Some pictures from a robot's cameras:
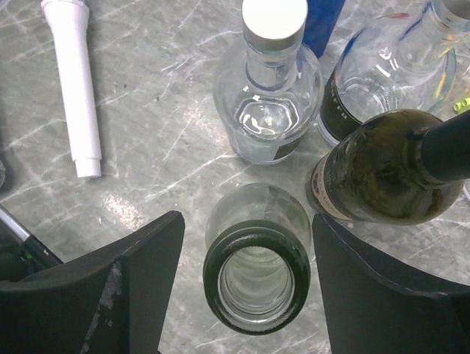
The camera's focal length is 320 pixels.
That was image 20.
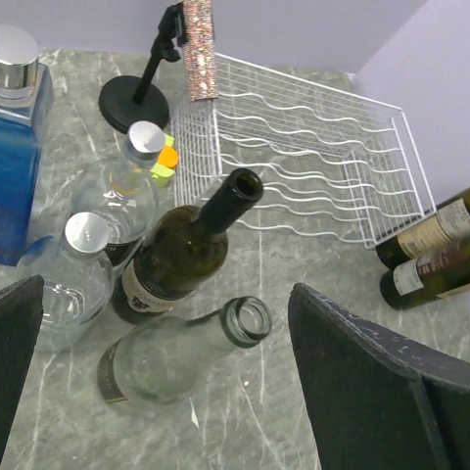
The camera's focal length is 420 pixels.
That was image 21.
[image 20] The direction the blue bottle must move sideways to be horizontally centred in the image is left.
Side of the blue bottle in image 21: left.
